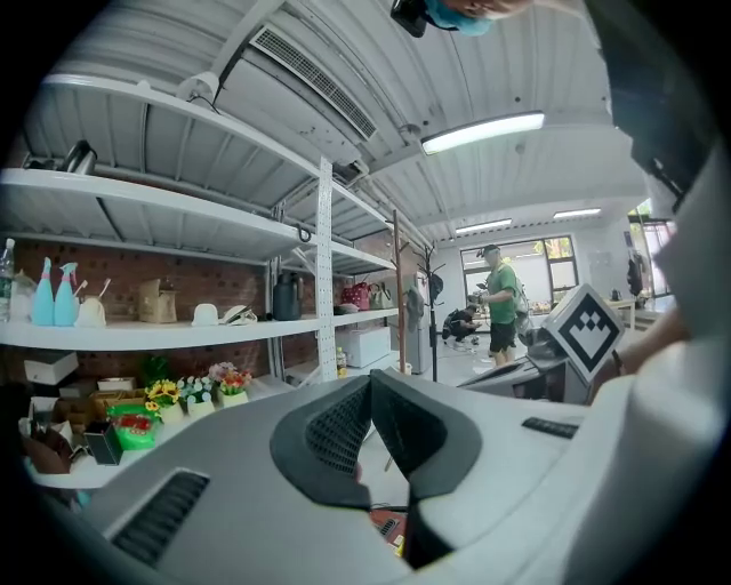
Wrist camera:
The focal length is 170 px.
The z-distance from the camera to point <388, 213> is 2.67 m.
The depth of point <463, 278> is 5.03 m.
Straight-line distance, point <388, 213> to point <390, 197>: 0.42 m.
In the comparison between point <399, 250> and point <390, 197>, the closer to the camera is point <399, 250>.
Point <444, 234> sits 4.80 m from the camera.
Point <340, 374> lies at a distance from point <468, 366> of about 2.42 m.
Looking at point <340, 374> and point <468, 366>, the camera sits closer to point <340, 374>.
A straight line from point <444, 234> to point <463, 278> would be 1.47 m long.
